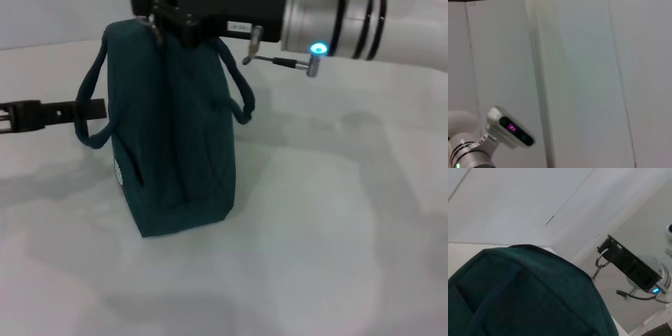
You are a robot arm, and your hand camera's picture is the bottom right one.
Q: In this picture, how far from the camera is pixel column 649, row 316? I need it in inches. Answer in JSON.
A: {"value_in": 63.1}
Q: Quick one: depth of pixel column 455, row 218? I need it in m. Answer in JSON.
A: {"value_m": 0.430}
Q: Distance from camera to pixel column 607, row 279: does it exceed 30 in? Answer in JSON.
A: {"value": true}
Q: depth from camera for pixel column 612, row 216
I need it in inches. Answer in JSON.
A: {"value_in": 48.5}
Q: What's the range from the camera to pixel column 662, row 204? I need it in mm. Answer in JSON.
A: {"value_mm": 1550}
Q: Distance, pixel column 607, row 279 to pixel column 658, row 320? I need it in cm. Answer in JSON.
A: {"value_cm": 47.1}
